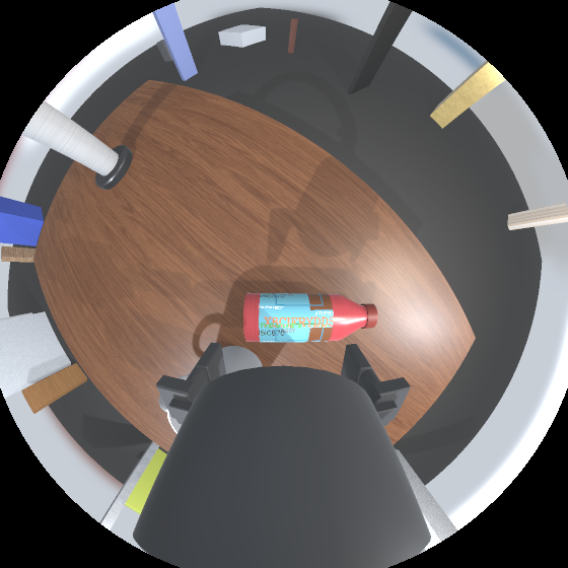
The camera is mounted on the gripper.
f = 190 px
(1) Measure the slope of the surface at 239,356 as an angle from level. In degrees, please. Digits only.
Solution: 86
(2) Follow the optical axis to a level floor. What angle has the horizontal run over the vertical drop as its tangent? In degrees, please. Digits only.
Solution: 4
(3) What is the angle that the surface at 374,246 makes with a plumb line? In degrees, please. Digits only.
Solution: 90
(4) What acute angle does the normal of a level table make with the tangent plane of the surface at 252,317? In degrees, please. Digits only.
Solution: 79
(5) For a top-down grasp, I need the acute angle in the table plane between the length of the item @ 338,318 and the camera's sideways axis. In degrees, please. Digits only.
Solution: 1
